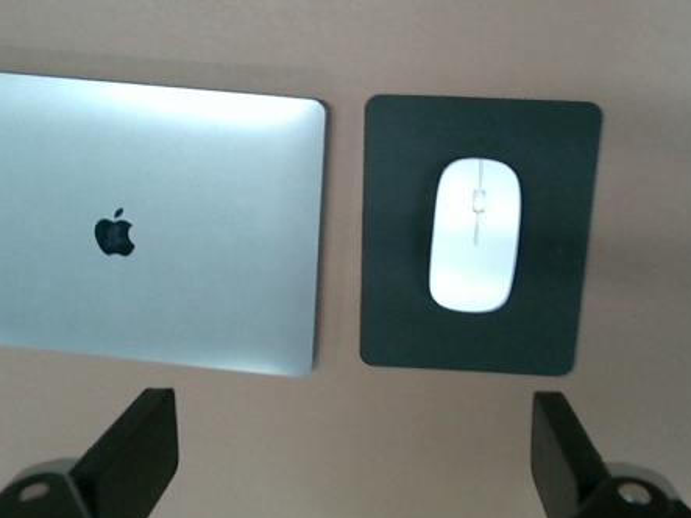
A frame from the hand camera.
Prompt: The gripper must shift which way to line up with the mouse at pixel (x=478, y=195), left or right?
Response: right

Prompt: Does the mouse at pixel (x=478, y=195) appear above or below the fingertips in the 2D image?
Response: above

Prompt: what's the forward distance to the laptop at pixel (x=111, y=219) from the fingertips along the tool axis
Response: 0.281m

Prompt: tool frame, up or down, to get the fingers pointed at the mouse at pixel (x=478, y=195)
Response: up

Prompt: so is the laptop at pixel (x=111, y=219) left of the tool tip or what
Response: yes

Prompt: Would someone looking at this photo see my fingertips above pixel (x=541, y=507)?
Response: yes

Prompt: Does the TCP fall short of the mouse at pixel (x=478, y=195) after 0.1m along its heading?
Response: yes

